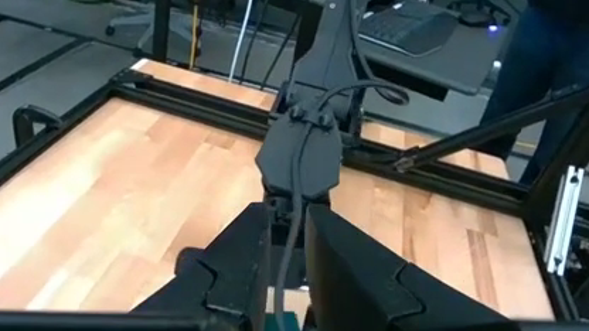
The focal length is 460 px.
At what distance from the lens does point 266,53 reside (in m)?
2.961

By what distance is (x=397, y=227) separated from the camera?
0.679 m

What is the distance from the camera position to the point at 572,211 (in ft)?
2.244

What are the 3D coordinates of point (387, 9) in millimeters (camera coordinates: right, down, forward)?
(253, -434, 1286)

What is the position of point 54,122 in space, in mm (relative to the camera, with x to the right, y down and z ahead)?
(-366, -65, 658)

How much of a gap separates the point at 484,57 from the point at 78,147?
973mm

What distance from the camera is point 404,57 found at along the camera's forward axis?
105.7 cm

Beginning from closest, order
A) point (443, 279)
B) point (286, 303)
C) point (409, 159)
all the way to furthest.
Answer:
point (286, 303)
point (443, 279)
point (409, 159)

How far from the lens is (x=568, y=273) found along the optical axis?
30.83 inches

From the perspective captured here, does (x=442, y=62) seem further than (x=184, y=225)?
Yes

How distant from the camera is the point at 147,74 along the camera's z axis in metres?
0.854

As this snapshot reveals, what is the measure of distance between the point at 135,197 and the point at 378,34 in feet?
2.448

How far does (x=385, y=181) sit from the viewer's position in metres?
0.765

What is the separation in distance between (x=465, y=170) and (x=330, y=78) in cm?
45.3

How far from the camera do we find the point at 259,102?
2.884ft

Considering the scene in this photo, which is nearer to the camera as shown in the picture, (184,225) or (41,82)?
(184,225)

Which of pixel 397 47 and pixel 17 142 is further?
pixel 397 47

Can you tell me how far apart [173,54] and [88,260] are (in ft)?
7.753

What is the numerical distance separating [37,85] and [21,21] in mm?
943

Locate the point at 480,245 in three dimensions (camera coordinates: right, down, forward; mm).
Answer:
(261, 113, 689)

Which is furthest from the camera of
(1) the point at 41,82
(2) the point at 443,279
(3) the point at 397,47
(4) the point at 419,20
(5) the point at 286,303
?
(1) the point at 41,82

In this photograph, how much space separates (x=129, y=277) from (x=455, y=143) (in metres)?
0.506

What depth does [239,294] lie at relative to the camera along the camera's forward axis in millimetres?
64
